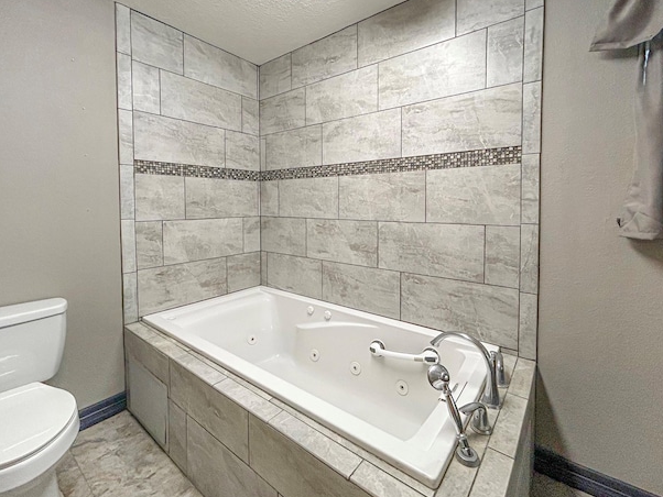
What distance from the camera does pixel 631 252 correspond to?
1401mm

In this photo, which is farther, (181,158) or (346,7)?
(181,158)

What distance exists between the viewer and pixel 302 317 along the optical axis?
251 cm

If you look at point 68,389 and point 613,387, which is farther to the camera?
point 68,389

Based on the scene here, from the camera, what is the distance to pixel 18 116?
1.69m

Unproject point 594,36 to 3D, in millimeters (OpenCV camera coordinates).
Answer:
(1099, -888, 1393)

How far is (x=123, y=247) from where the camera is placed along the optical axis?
2.13 m

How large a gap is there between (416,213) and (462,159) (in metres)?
0.38

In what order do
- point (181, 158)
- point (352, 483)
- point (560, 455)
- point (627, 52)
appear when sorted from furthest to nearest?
point (181, 158) > point (560, 455) > point (627, 52) > point (352, 483)

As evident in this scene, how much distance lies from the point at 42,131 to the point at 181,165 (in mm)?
759

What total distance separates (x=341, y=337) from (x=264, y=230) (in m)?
1.22

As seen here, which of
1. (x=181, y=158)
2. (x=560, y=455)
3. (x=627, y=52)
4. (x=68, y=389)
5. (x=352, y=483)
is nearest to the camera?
(x=352, y=483)

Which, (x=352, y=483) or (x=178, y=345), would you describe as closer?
(x=352, y=483)

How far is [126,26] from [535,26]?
7.54ft

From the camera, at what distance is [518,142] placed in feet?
5.34

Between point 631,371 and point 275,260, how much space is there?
2.30 metres

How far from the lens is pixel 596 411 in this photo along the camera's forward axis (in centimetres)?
152

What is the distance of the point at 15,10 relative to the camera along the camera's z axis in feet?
5.48

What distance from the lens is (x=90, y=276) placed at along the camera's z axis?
6.58 feet

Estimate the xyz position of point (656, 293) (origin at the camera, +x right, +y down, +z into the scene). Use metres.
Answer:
(1.33, 0.18, 1.36)

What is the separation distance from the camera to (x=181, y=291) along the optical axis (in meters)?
2.44

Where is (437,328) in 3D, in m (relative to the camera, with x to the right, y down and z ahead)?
(0.62, 0.47, 1.95)

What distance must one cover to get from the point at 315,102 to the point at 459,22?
3.44 feet
